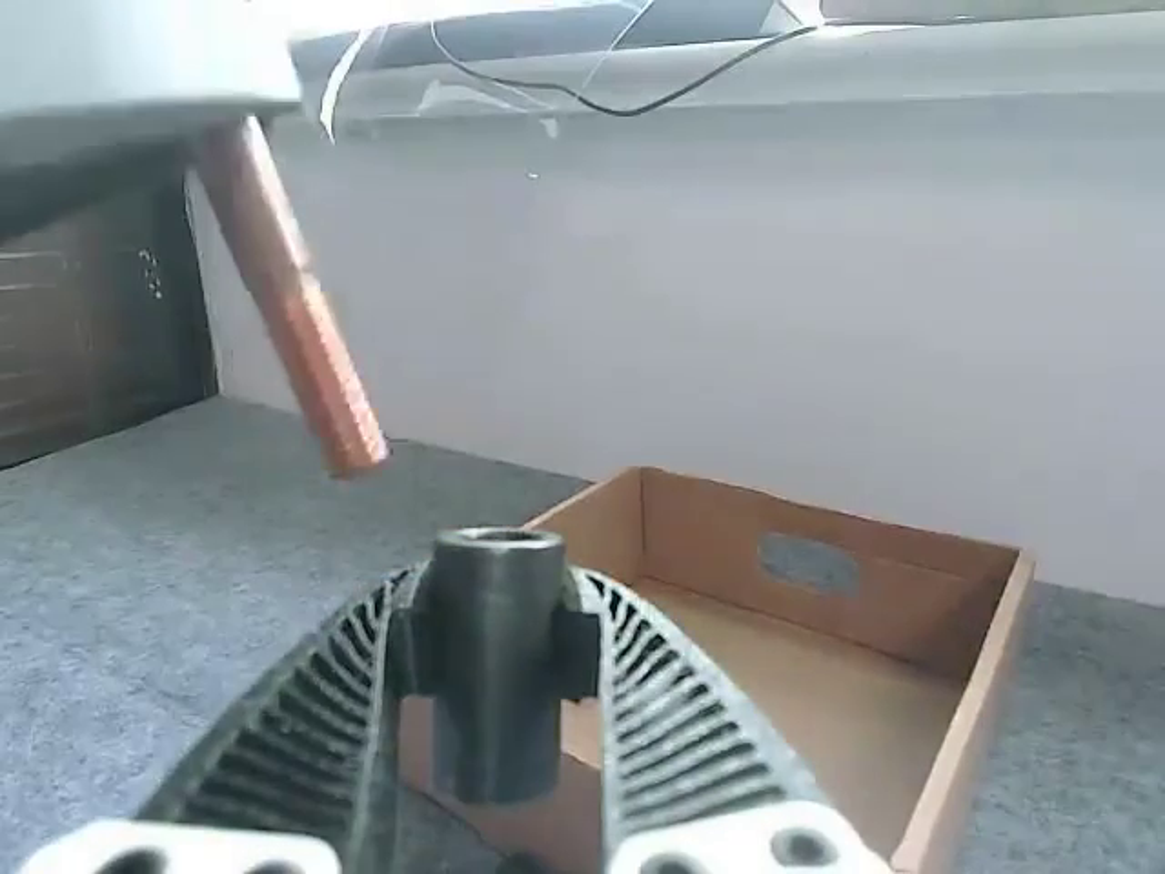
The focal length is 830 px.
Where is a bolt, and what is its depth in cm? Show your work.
Pixel: (290, 301)
Endpoints: (221, 129), (358, 471)
Span in pixels = sqrt((358 - 221)^2 + (471 - 129)^2) = 368 px
True span: about 5.1 cm
Depth = focal length * true span / span in pixels = 830 * 5.1 / 368 = 11.5 cm
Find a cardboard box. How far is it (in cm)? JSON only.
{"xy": [729, 530], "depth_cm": 42.6}
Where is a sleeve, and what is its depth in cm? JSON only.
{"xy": [488, 665], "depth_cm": 11.0}
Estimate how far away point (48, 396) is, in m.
0.73
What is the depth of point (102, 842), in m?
0.07
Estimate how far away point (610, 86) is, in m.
0.46
